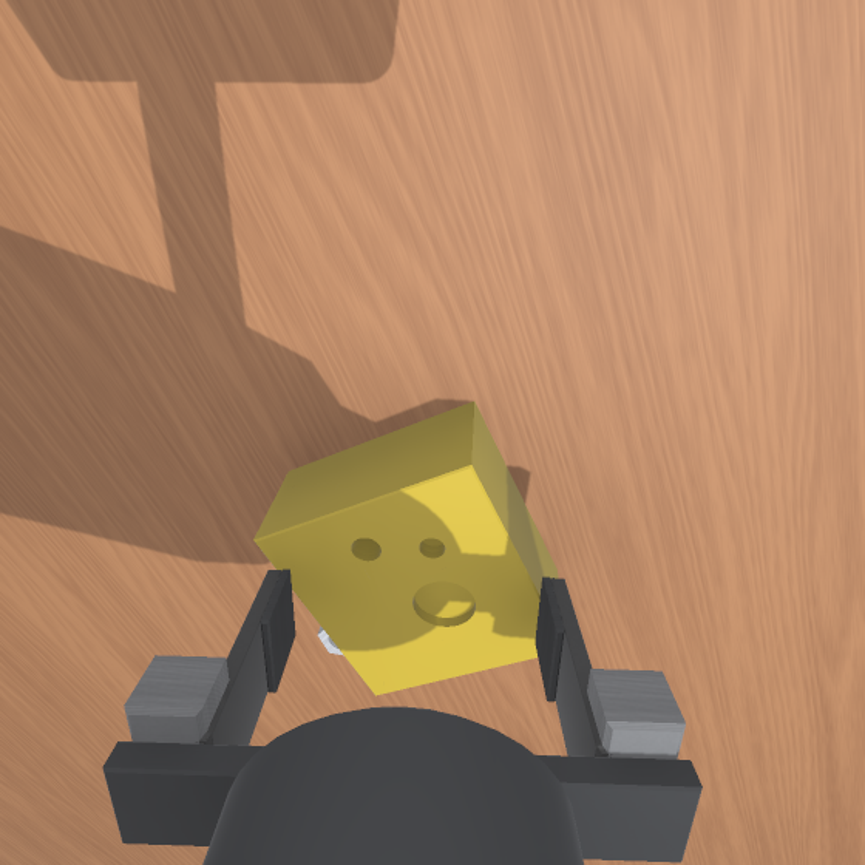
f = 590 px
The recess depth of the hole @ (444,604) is 0.3 centimeters.
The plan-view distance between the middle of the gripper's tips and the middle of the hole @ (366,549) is 2.0 centimeters.
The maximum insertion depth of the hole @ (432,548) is 0.5 centimeters.
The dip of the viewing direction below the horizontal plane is 59 deg.
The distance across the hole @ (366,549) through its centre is 0.8 centimeters.
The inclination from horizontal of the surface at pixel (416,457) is 90 deg.
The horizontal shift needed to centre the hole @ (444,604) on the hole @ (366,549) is 2.7 centimeters.
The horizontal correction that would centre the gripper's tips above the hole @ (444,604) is 0.8 centimeters.
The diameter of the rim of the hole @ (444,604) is 1.7 centimeters.
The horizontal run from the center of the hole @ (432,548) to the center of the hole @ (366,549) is 1.7 centimeters.
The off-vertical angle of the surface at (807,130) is 90 deg.
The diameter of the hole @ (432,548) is 0.7 centimeters.
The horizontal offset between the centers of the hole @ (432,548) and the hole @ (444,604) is 2.0 centimeters.
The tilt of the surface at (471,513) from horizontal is 0 deg.
